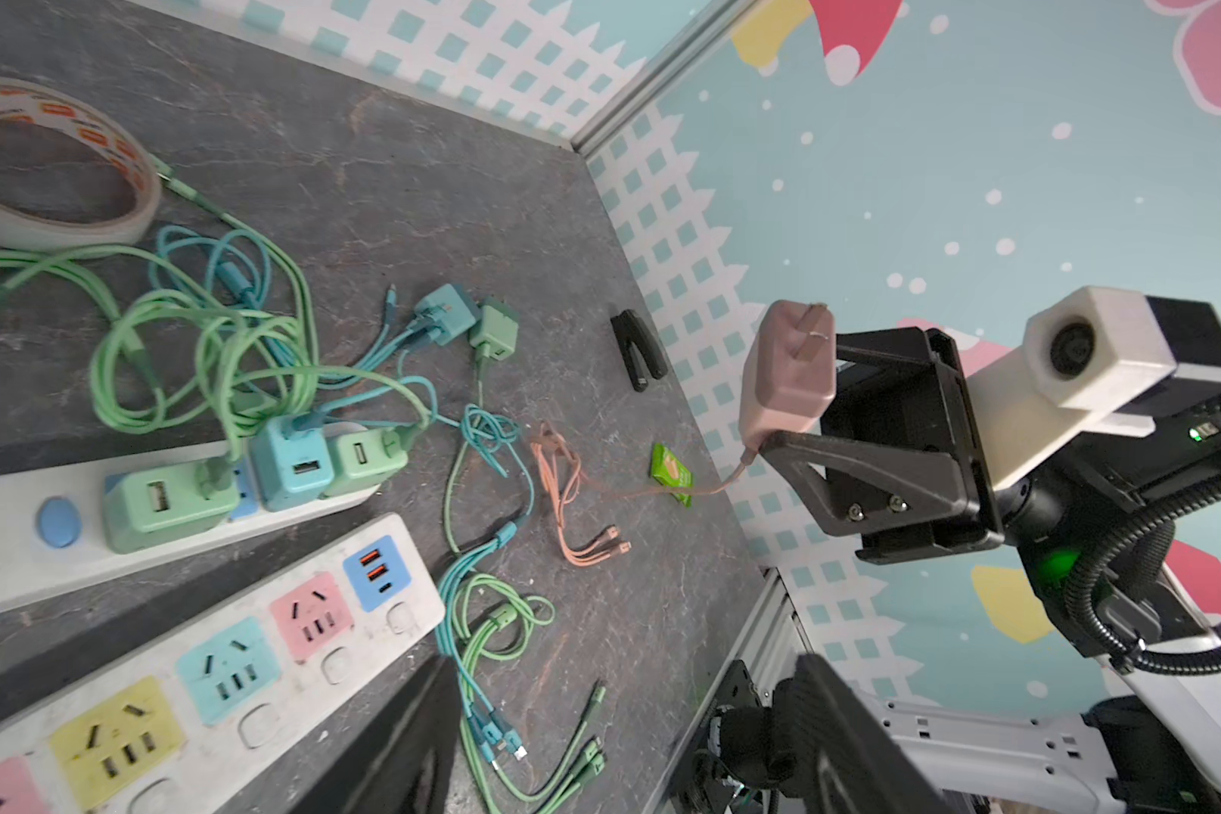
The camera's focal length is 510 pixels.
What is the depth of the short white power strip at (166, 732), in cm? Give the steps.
Real size ≈ 7.6 cm
Endpoints: (125, 657), (211, 813)
Apparent size = √((211 − 125)² + (813 − 657)²) = 178 px
Depth = focal length × real size / apparent size = 510 × 7.6 / 178 = 21.8 cm
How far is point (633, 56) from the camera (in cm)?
74.2
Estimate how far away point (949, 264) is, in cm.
64.0
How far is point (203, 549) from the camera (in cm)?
27.1
